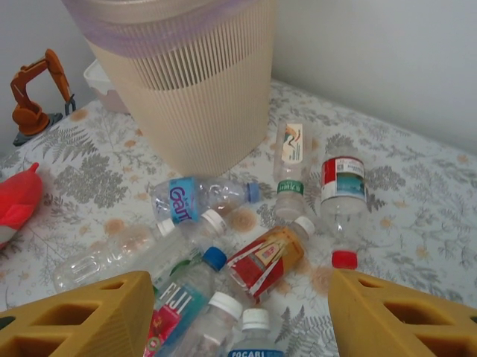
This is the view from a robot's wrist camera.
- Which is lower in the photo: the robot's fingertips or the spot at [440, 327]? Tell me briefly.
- The spot at [440, 327] is lower in the photo.
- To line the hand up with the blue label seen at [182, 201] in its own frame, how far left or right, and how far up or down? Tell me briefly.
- Shift 8.3 centimeters to the left and 14.9 centimeters down.
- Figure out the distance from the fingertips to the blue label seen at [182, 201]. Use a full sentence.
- The Euclidean distance from the gripper fingertips to the blue label seen at [182, 201] is 34.7 centimeters.
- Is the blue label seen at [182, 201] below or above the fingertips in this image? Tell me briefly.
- The blue label seen at [182, 201] appears above the fingertips in the image.
